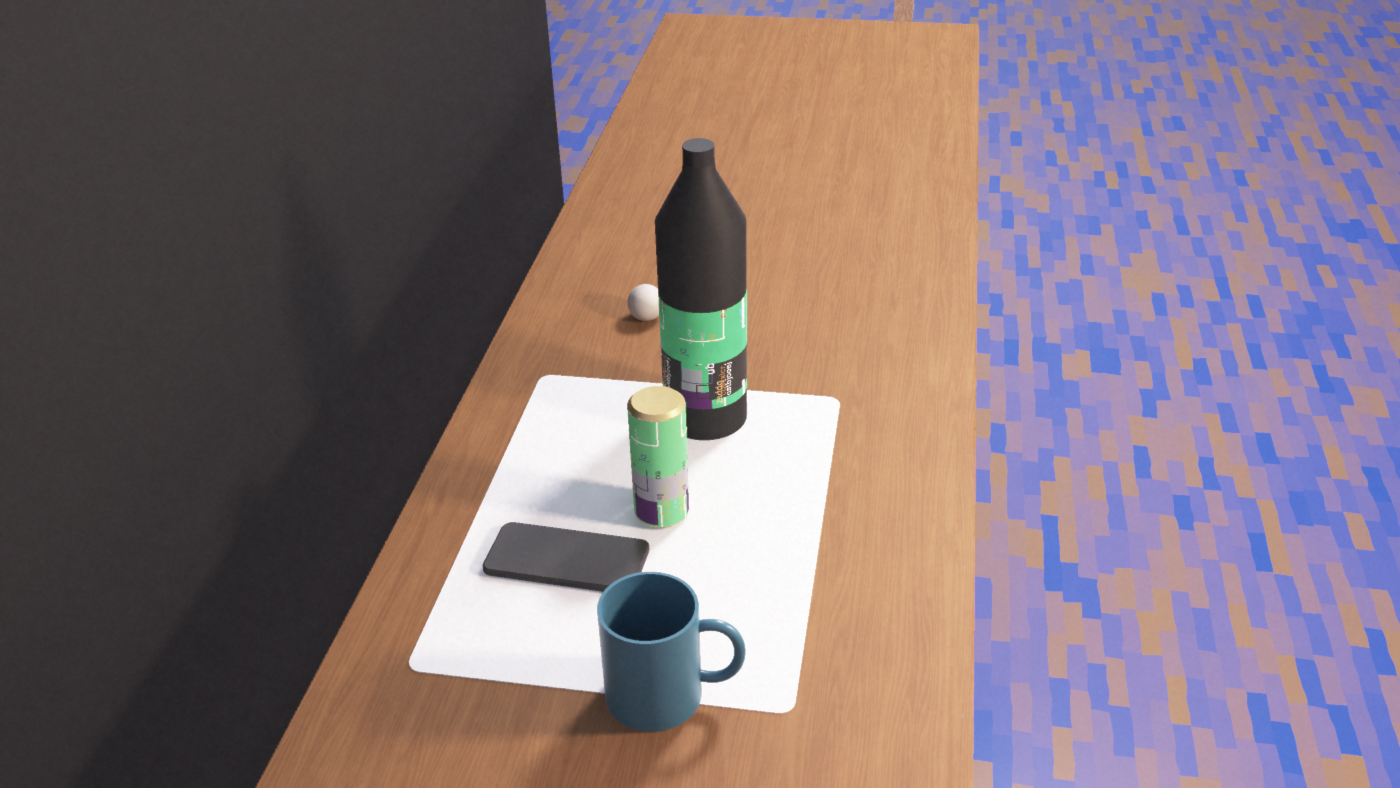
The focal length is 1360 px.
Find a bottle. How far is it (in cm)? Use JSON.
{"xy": [703, 295], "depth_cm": 130.3}
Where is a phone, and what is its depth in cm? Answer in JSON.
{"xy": [564, 556], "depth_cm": 125.4}
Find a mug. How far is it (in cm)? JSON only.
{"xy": [661, 667], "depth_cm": 105.3}
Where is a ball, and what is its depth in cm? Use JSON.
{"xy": [644, 302], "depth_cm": 156.7}
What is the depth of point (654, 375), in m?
1.50
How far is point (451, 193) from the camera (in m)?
2.05
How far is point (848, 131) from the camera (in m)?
2.00
